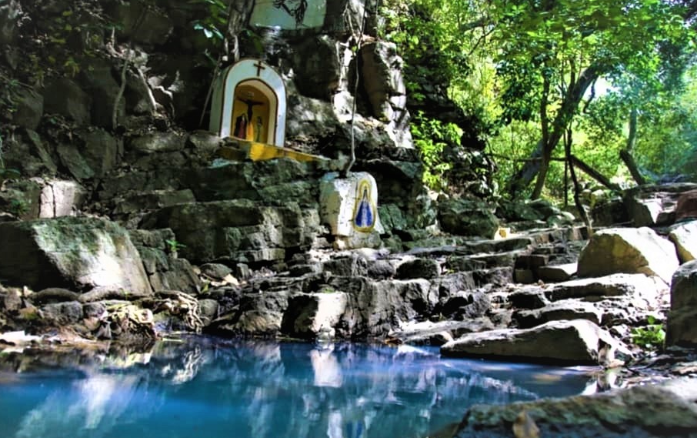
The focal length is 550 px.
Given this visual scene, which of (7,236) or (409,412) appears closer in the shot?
(409,412)

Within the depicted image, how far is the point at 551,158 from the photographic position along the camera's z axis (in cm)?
1666

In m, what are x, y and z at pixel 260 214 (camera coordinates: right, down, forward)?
(-1.27, -0.07, 7.87)

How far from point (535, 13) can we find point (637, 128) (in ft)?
47.1

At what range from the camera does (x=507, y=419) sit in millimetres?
2322

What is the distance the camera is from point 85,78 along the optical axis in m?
10.8

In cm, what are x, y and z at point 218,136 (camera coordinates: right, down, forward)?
(-280, -177, 1182)

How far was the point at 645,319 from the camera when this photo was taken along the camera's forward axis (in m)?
5.00

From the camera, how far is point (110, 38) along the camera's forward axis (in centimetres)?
1183

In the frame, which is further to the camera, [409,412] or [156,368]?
[156,368]

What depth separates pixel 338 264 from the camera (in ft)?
24.5

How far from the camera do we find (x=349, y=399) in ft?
10.8

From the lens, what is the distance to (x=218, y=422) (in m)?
2.59

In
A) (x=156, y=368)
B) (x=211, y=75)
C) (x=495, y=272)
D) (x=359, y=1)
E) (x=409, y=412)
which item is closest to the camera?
(x=409, y=412)

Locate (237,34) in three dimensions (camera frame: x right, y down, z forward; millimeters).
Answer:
(-2882, -4768, 14257)

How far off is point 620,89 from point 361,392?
15745mm

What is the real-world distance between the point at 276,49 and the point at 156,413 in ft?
45.5

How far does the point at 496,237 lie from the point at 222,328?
303 inches

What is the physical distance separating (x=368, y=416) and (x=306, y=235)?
5.77 metres

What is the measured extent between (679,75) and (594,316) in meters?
15.4

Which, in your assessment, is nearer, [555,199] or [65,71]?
[65,71]

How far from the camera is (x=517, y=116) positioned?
1405cm

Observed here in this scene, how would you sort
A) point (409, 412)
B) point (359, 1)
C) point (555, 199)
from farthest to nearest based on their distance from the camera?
point (555, 199)
point (359, 1)
point (409, 412)
